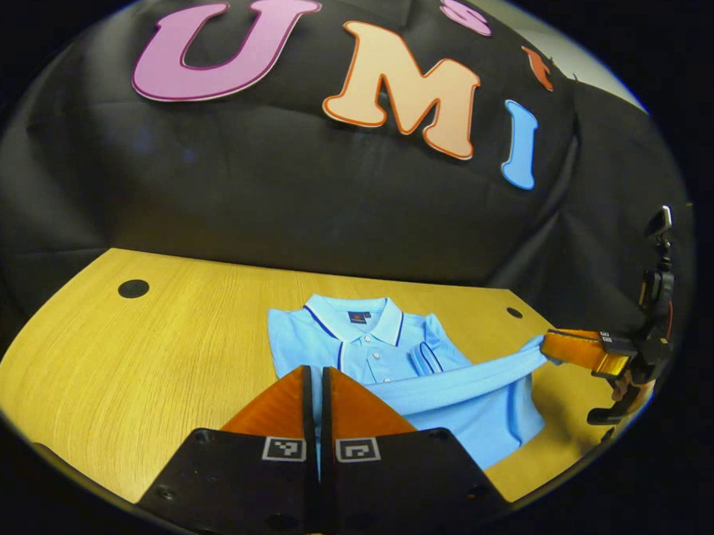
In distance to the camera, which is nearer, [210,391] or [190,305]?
[210,391]

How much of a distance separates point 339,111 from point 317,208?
0.198 m

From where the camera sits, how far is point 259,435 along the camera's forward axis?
6.4 cm

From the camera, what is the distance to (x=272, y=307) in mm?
370

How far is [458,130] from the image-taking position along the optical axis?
16.10 inches

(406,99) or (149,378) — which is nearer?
(149,378)

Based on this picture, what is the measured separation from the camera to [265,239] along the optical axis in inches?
17.10

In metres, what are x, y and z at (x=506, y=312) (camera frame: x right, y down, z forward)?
(0.376, 0.124, 0.542)

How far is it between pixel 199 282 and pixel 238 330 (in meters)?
0.148

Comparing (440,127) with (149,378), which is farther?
(440,127)

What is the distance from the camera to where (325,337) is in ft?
1.102

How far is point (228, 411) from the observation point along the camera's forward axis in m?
0.181

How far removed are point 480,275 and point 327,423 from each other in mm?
658

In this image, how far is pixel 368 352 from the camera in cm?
32.6

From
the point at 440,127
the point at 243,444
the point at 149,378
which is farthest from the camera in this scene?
the point at 440,127

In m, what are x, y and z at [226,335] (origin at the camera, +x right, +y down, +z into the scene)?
(-0.162, 0.099, 0.278)

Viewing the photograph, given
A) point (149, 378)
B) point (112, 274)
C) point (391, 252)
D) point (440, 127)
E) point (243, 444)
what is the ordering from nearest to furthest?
point (243, 444) < point (149, 378) < point (112, 274) < point (440, 127) < point (391, 252)

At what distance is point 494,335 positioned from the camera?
1.421 ft

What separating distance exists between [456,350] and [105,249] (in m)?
0.705

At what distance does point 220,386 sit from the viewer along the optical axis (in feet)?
0.670

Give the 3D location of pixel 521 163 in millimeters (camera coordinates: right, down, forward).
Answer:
(430, -288, 490)

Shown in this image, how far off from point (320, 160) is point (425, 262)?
0.338 meters

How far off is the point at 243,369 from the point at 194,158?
1.216 feet
